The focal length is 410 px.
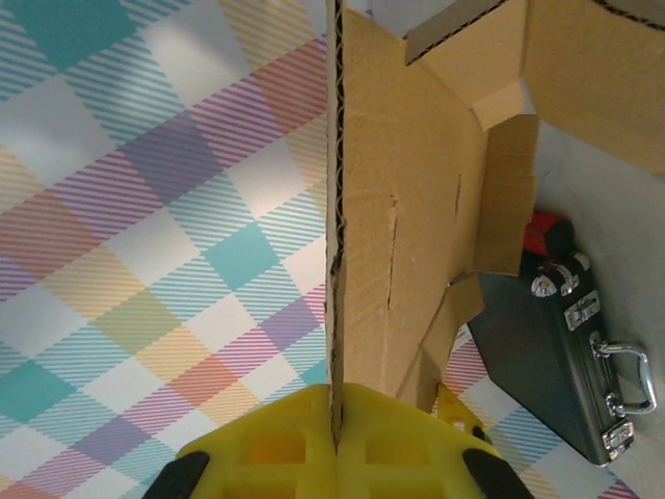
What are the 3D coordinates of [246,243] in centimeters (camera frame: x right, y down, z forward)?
(-11.7, -1.0, 59.2)

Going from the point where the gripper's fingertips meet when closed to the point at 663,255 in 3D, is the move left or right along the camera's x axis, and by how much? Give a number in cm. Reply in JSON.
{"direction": "right", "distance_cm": 26.4}

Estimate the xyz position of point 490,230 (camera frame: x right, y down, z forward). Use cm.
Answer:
(13.1, -1.7, 32.6)

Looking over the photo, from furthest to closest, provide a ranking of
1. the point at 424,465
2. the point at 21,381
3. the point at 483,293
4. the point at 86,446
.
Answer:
the point at 86,446, the point at 21,381, the point at 483,293, the point at 424,465

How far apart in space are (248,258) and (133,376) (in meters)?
0.259

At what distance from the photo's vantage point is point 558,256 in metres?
0.394

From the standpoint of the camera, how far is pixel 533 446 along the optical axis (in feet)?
2.389

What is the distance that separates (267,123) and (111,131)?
17.8 centimetres

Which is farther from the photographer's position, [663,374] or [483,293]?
[483,293]

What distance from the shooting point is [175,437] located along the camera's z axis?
0.731m

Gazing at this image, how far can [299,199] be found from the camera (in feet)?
1.938

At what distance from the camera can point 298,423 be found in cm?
7.2

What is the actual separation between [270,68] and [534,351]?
0.449 meters

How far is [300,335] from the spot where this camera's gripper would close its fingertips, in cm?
65.7

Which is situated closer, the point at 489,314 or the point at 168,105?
the point at 168,105

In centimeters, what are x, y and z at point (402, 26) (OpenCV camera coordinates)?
(8.4, -25.1, 45.3)

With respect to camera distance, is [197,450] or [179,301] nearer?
[197,450]

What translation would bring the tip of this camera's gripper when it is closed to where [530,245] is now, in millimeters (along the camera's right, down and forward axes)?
(202, -40, 314)

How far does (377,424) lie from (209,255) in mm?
533

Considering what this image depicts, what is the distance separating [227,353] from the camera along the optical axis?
0.684 metres

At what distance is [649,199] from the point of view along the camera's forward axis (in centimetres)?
30.3

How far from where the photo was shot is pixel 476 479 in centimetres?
5.5

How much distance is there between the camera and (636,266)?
1.152 ft

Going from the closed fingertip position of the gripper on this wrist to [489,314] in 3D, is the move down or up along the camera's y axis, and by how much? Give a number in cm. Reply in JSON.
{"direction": "down", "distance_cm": 4.6}

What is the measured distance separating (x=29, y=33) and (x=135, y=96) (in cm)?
9.9

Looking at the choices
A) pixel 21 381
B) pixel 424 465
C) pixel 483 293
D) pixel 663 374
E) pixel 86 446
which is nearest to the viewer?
pixel 424 465

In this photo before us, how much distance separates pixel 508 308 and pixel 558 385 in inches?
4.11
